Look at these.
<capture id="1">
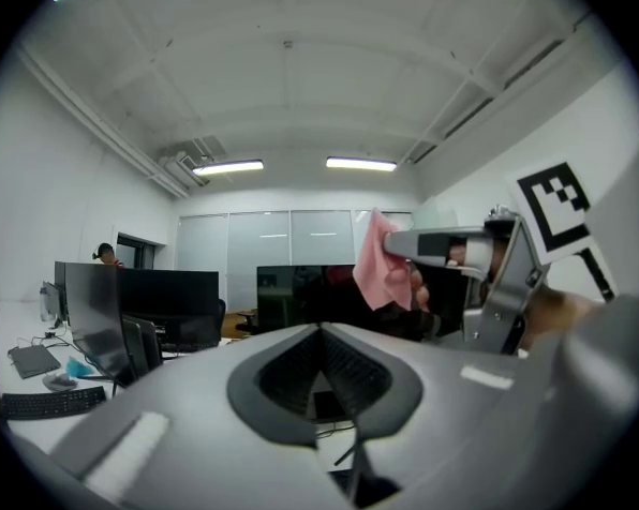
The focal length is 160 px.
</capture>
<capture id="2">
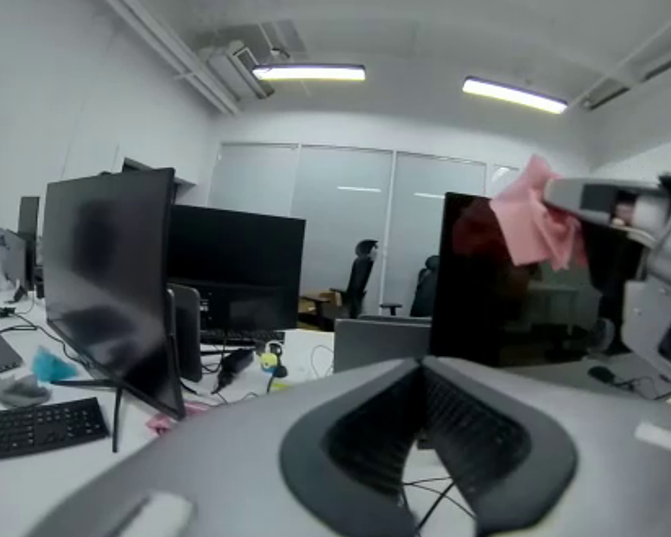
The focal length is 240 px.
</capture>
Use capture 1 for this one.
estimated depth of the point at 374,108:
2.0m
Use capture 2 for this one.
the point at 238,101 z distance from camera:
3.1m
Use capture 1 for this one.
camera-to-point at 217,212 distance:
2.7m
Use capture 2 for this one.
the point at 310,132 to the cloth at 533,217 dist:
3.2m
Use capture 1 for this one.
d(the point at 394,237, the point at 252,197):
3.2m
